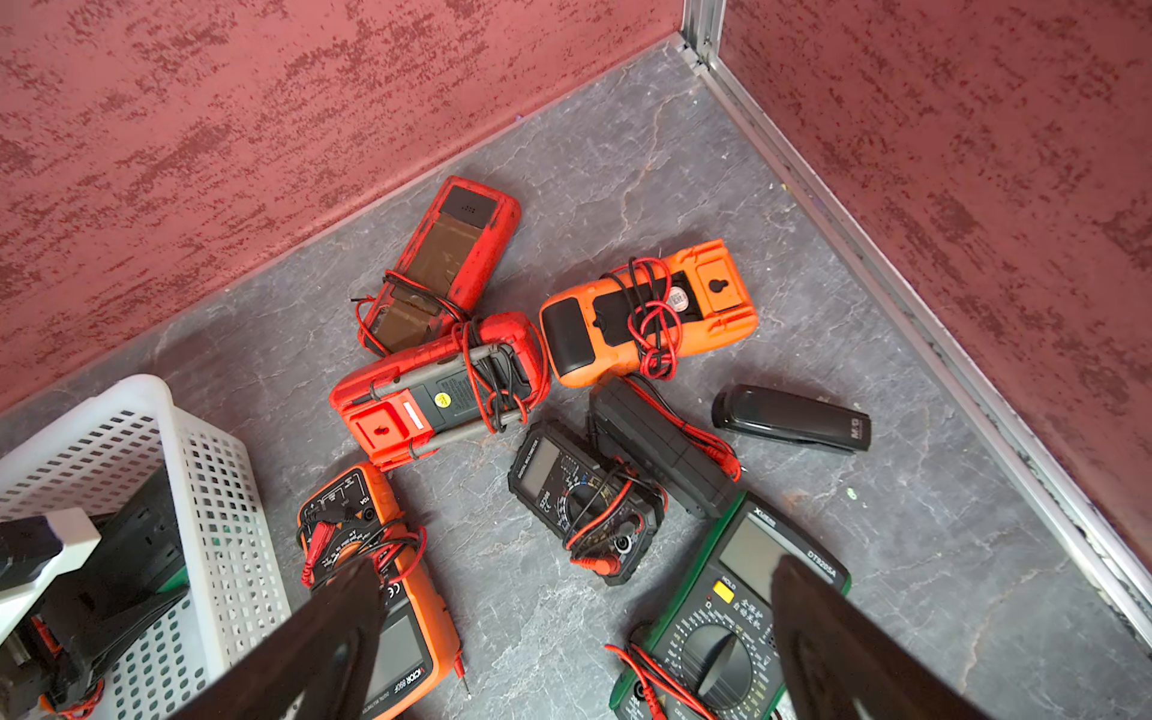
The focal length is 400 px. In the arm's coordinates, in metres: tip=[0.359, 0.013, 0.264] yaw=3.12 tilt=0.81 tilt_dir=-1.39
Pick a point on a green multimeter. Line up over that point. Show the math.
Green multimeter: pixel (710, 641)
Where the gripper would land: (629, 530)
Gap right in the image ≈ 0.049 m
Gap up in the image ≈ -0.065 m
Image right, in the arm's axes = (cos(yaw), sin(yaw)) = (cos(3.12), sin(3.12)) = (-1.000, 0.022)
Image up, in the arm's axes = (-sin(yaw), cos(yaw)) = (-0.022, -1.000)
Move = gap right * image right + gap up * image up = 0.049 * (-1.000, 0.022) + (-0.065) * (-0.022, -1.000) = (-0.048, 0.066) m
New position = tip + move = (0.359, 0.013) + (-0.048, 0.066) = (0.311, 0.079) m
Length of the move = sqrt((-0.048)^2 + 0.066^2) = 0.082 m
Lined up before moving (within 0.02 m)? 0.082 >= 0.02, so no
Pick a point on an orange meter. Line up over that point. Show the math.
Orange meter: pixel (350, 518)
Where the gripper would land: (629, 530)
Gap right in the image ≈ -0.227 m
Gap up in the image ≈ 0.002 m
Image right, in the arm's axes = (cos(yaw), sin(yaw)) = (cos(3.12), sin(3.12)) = (-1.000, 0.022)
Image up, in the arm's axes = (-sin(yaw), cos(yaw)) = (-0.022, -1.000)
Move = gap right * image right + gap up * image up = -0.227 * (-1.000, 0.022) + 0.002 * (-0.022, -1.000) = (0.227, -0.007) m
New position = tip + move = (0.359, 0.013) + (0.227, -0.007) = (0.586, 0.006) m
Length of the move = sqrt(0.227^2 + (-0.007)^2) = 0.227 m
Lined up before moving (within 0.02 m)? 0.227 >= 0.02, so no
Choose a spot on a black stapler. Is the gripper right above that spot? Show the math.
Black stapler: pixel (770, 413)
Where the gripper would land: (629, 530)
Gap right in the image ≈ 0.101 m
Gap up in the image ≈ 0.074 m
Image right, in the arm's axes = (cos(yaw), sin(yaw)) = (cos(3.12), sin(3.12)) = (-1.000, 0.022)
Image up, in the arm's axes = (-sin(yaw), cos(yaw)) = (-0.022, -1.000)
Move = gap right * image right + gap up * image up = 0.101 * (-1.000, 0.022) + 0.074 * (-0.022, -1.000) = (-0.103, -0.072) m
New position = tip + move = (0.359, 0.013) + (-0.103, -0.072) = (0.256, -0.059) m
Length of the move = sqrt((-0.103)^2 + (-0.072)^2) = 0.126 m
Lined up (within 0.02 m)? 0.126 >= 0.02, so no
